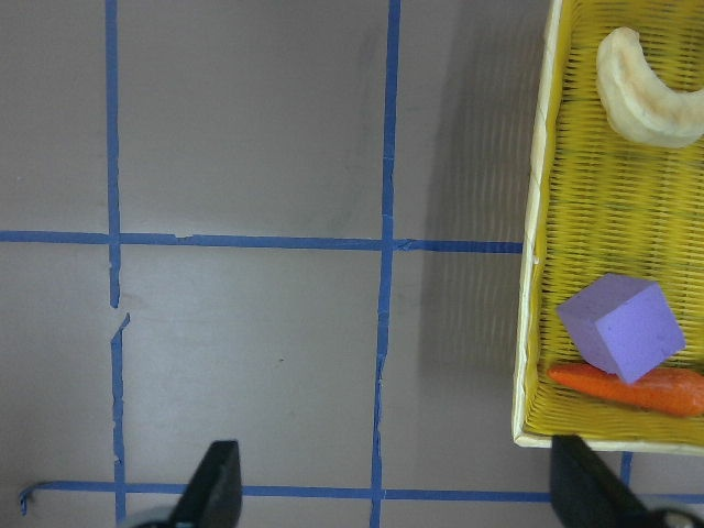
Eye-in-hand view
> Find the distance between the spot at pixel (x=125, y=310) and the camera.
Approx. 46.5 centimeters.
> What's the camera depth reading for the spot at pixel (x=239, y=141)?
Approx. 44.5 centimeters.
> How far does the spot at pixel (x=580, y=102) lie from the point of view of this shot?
Approx. 43.5 centimeters.
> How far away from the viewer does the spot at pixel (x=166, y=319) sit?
Approx. 46.6 centimeters.
